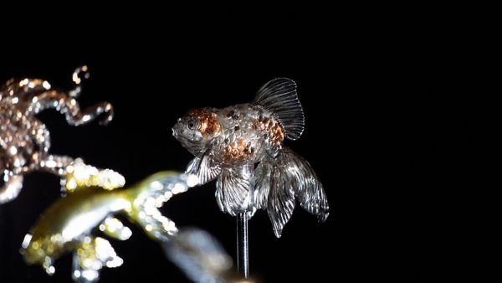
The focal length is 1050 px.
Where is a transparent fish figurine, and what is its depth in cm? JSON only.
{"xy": [254, 155], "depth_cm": 56.2}
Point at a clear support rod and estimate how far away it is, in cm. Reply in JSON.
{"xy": [243, 244], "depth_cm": 59.3}
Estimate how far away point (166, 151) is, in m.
0.700
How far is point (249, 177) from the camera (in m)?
0.571
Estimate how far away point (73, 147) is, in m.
0.673
